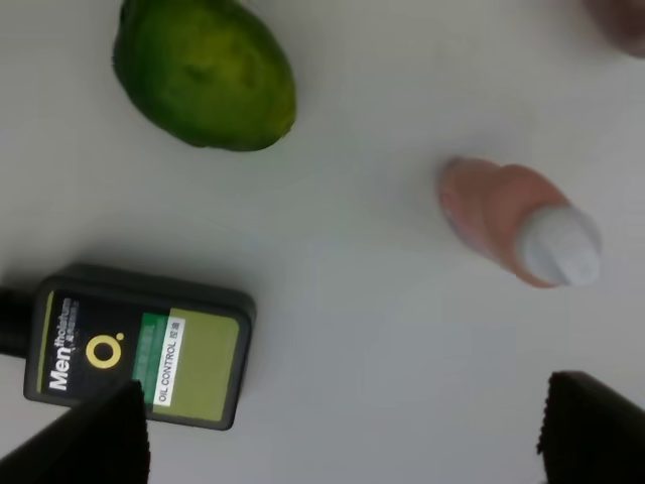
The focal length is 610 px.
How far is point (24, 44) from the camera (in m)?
0.310
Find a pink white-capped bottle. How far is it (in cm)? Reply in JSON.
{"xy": [514, 227], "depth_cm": 22.9}
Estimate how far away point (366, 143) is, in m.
0.322
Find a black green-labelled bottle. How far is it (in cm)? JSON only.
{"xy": [141, 346], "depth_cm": 30.1}
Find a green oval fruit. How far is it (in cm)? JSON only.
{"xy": [204, 72], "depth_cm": 25.7}
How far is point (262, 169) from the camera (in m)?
0.323
